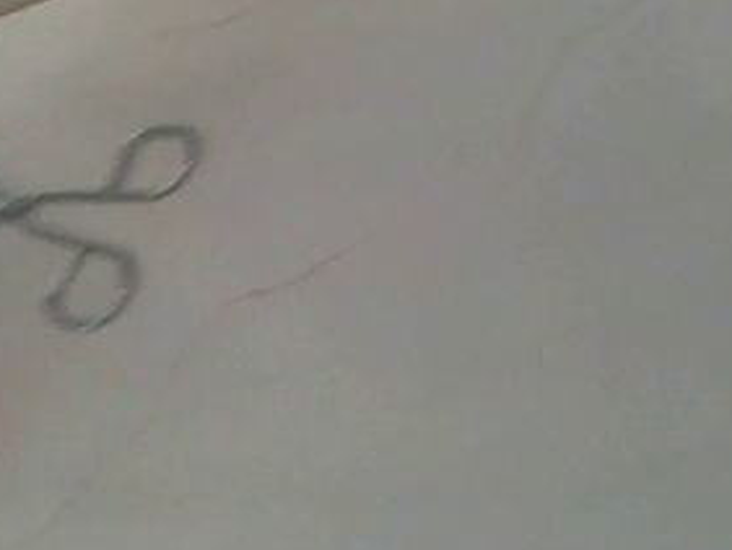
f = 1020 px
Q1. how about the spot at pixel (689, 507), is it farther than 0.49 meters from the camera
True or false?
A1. False

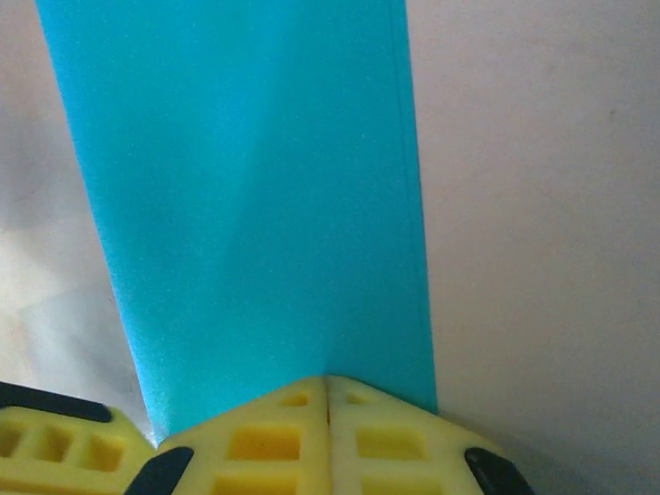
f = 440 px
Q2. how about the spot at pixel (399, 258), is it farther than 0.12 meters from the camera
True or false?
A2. False

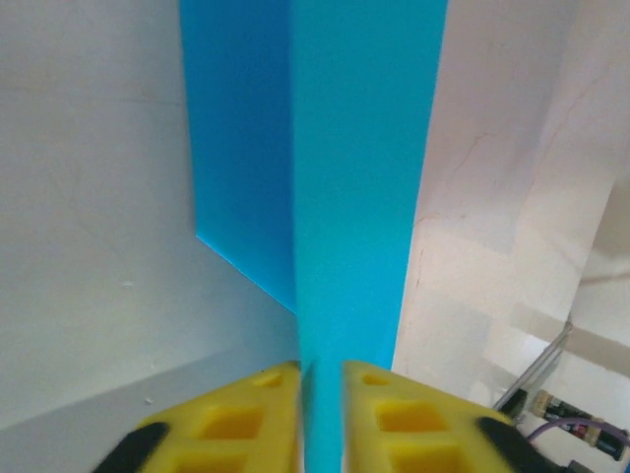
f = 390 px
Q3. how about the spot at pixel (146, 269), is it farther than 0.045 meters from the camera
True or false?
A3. True

